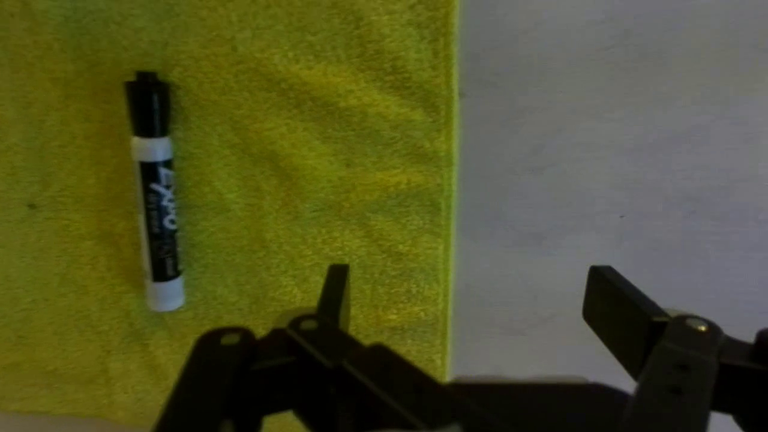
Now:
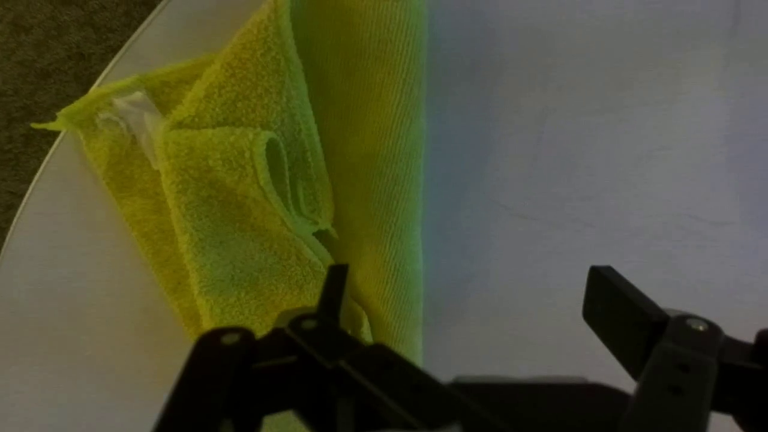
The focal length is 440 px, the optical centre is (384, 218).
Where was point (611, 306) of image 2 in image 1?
on the gripper
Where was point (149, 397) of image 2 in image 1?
out of view
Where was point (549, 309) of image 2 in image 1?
[230, 234]
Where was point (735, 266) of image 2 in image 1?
[401, 234]
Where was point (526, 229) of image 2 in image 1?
[210, 137]
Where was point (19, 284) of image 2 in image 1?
out of view
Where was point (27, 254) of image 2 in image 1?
out of view
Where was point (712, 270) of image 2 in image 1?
[381, 233]
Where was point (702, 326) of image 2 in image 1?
on the gripper
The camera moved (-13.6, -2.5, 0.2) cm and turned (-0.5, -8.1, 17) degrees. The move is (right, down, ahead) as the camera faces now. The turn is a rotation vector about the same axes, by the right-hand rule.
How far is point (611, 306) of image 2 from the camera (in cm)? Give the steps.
Match in image 1: it moves with the camera, so can't triangulate
Depth by eye ~ 14.2 cm
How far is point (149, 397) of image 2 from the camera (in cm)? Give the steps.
Match in image 1: out of view, so can't triangulate
Depth by eye ~ 31.7 cm
